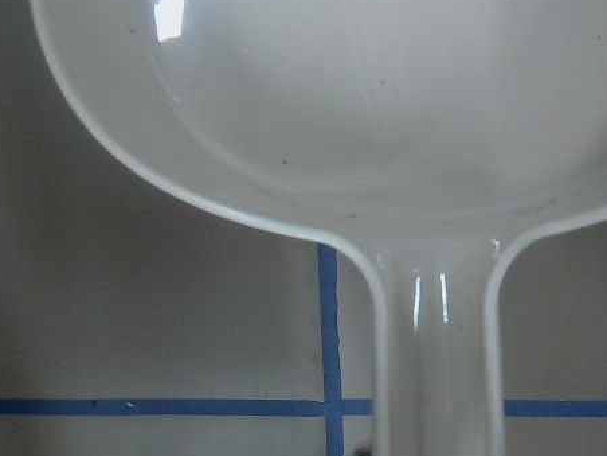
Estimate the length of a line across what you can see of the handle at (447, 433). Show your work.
True size: about 2.9 cm
Edges: (375, 435), (503, 432)
Apparent size = sqrt((503 - 375)^2 + (435 - 432)^2) = 128 px
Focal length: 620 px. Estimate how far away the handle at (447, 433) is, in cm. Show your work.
Depth = focal length * true size / apparent size = 620 * 2.9 / 128 = 14.0 cm
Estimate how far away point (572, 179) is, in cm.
20.7
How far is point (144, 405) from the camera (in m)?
0.357
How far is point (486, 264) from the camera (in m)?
0.153
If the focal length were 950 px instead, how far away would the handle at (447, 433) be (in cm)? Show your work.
Depth = focal length * true size / apparent size = 950 * 2.9 / 128 = 21.5 cm
